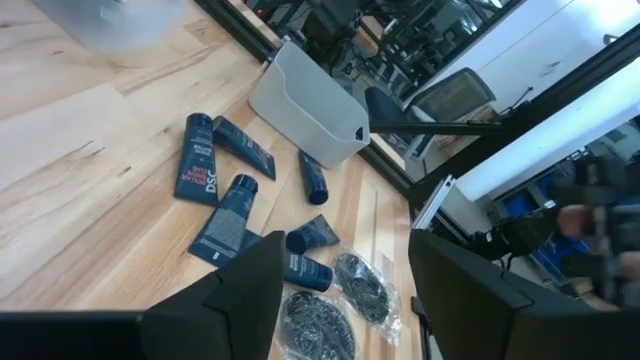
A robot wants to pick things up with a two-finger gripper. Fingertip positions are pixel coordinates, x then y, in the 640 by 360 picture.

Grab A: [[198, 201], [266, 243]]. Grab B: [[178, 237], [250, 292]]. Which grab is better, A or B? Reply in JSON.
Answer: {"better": "A", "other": "slips"}

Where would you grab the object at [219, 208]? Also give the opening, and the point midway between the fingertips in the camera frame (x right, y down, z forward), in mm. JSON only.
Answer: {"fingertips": [[205, 202], [262, 240]], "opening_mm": 71, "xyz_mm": [-89, 40, 332]}

